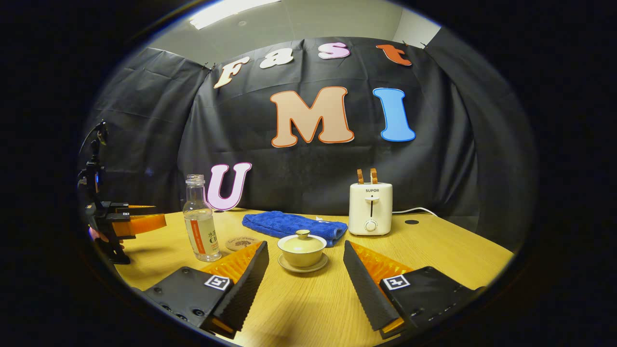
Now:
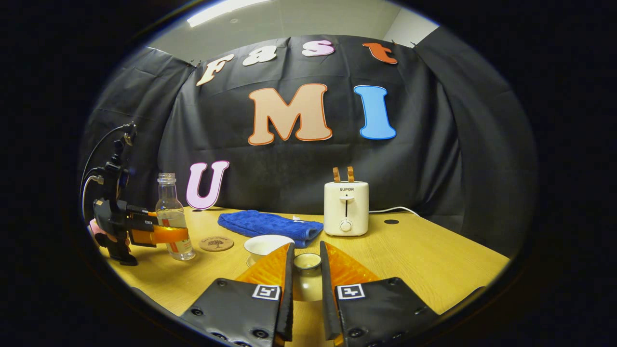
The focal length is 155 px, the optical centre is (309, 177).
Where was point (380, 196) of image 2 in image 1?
[400, 197]
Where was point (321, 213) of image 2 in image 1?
[344, 214]
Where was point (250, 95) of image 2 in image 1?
[272, 98]
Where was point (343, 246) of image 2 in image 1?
[368, 245]
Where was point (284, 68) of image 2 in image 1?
[303, 70]
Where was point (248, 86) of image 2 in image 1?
[268, 89]
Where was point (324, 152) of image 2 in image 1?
[346, 154]
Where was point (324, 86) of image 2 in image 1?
[344, 89]
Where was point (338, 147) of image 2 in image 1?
[360, 149]
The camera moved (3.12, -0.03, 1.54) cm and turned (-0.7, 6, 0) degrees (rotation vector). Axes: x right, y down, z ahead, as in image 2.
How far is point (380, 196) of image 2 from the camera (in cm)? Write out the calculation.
In image 1: (400, 197)
Lens distortion: too large to triangulate
Estimated depth ≈ 61.4 cm
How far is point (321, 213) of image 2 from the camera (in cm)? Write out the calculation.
In image 1: (344, 214)
Lens distortion: too large to triangulate
Estimated depth ≈ 69.8 cm
